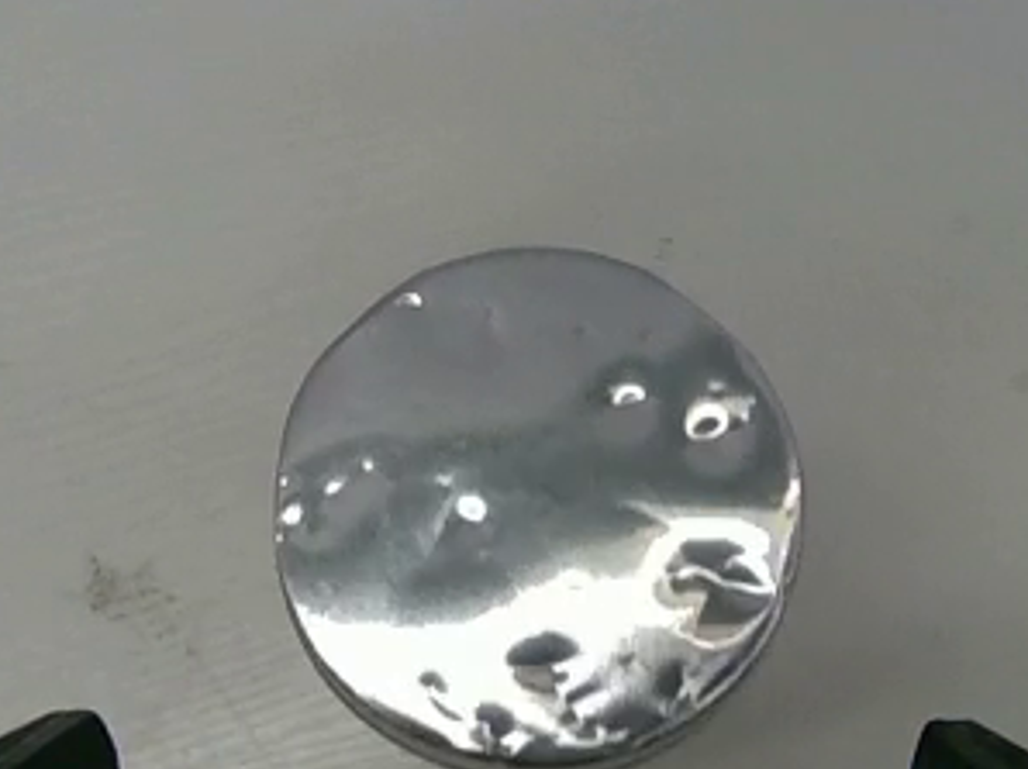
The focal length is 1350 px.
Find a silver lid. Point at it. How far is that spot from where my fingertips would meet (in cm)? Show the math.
Where the fingertips would meet: at (512, 745), depth ≈ 14.9 cm
Silver lid: at (532, 463), depth ≈ 14.3 cm
Forward = object depth − fingertip depth = 14.3 − 14.9 = -0.6 cm
Right of the fingertips ≈ 0.2 cm
Down from the fingertips ≈ -3.0 cm
Straight-line distance = √(forward² + right² + down²) = √((-0.6)² + 0.2² + (-3.0)²) = 3.1 cm
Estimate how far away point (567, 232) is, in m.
0.30
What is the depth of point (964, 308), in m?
0.30
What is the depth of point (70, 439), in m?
0.29
